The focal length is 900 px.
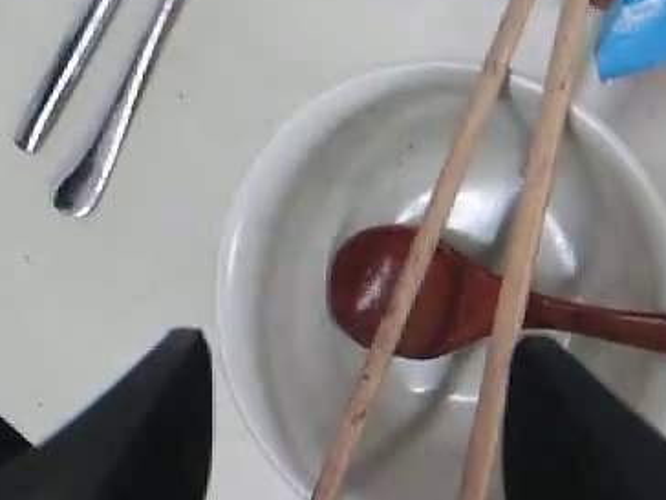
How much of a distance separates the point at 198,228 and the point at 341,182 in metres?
0.070

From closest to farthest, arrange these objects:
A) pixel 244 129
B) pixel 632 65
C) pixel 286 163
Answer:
pixel 632 65
pixel 286 163
pixel 244 129

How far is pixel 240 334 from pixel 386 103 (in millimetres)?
79

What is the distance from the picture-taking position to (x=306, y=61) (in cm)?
30.5

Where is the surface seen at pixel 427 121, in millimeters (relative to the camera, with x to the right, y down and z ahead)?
(28, -38, 264)

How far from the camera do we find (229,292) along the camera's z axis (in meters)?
0.263

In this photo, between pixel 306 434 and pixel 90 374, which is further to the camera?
pixel 90 374

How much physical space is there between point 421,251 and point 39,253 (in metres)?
0.181

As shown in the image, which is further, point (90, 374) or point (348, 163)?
point (90, 374)

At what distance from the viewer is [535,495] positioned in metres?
0.106

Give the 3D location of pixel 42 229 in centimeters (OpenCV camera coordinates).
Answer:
(-11.2, -0.8, 35.2)

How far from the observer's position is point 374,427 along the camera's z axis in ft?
0.941

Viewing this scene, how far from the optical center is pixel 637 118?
10.53 inches

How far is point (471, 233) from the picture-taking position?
285mm

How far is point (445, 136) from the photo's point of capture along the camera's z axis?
0.272 meters

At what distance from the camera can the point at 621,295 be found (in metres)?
0.254

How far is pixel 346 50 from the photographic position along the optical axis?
0.983 ft

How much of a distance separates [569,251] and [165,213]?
5.72 inches

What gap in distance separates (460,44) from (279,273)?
93mm

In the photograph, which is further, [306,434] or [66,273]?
[66,273]

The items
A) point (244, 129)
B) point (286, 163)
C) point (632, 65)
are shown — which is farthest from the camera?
point (244, 129)

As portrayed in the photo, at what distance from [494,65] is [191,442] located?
0.483 ft

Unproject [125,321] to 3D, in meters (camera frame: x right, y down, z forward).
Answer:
(-0.077, 0.026, 0.341)
